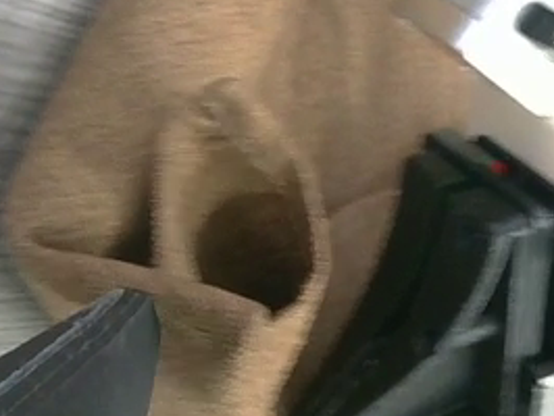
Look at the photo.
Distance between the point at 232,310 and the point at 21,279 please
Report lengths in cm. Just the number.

5.0

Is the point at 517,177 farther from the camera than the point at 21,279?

yes

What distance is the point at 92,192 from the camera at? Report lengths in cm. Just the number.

19.7

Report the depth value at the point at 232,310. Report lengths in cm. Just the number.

18.3

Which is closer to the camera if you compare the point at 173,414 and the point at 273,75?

point at 173,414

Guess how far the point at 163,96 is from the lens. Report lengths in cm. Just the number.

20.7

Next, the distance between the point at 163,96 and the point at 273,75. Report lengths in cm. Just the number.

5.7

